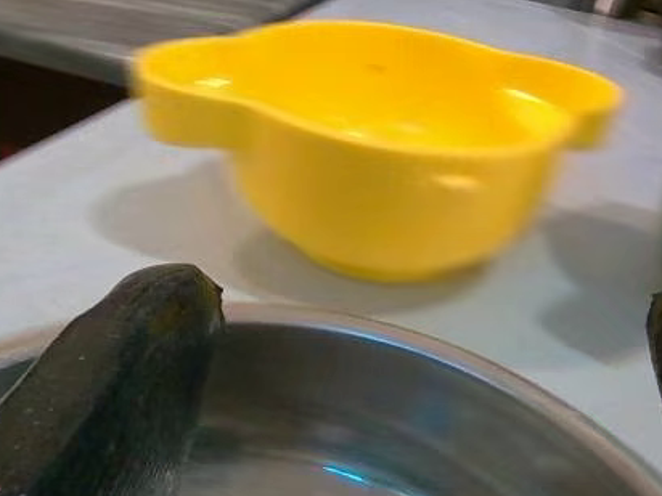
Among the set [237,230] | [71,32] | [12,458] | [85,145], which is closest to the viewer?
[12,458]

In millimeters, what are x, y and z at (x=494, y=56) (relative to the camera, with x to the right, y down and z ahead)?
(60, -70, 237)

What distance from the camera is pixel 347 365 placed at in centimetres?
13.1

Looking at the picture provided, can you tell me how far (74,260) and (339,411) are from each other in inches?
3.92

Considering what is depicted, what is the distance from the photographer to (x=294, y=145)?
6.36 inches

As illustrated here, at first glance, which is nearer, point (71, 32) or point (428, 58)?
point (428, 58)

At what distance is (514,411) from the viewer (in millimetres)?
122

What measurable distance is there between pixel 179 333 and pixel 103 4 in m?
0.38

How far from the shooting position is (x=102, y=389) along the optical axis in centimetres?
6.6

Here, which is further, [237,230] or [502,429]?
[237,230]

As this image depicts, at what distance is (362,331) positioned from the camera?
0.428 ft

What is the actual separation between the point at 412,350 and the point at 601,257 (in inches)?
4.81

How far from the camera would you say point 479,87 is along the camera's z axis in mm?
240

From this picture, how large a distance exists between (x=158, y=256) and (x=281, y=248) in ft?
0.12

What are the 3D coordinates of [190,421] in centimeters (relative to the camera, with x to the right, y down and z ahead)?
(-1.9, 2.4, 9.0)

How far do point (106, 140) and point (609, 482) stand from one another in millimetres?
213

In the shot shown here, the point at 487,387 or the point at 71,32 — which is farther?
the point at 71,32

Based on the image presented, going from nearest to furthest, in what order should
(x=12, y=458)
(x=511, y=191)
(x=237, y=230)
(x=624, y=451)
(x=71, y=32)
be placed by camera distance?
(x=12, y=458) < (x=624, y=451) < (x=511, y=191) < (x=237, y=230) < (x=71, y=32)

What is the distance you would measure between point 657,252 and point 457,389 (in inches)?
5.51

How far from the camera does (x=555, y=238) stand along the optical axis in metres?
0.23

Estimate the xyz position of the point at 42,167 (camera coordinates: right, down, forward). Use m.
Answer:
(-0.099, -0.028, 0.235)

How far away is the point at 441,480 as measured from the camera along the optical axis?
12.8cm

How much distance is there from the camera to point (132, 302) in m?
0.08
